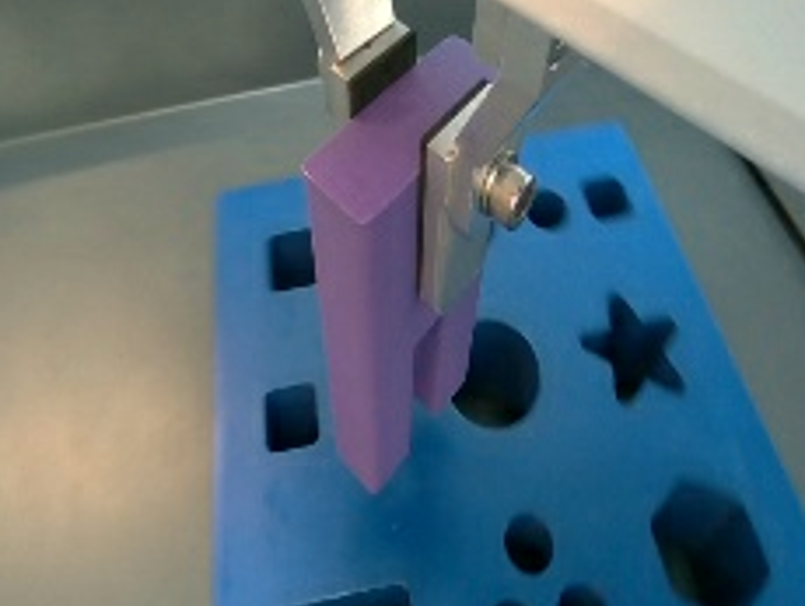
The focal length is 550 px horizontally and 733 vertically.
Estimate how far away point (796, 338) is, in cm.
30.3
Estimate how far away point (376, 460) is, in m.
0.18
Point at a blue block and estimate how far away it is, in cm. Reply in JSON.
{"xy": [600, 562], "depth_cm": 20.4}
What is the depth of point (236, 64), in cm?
39.5
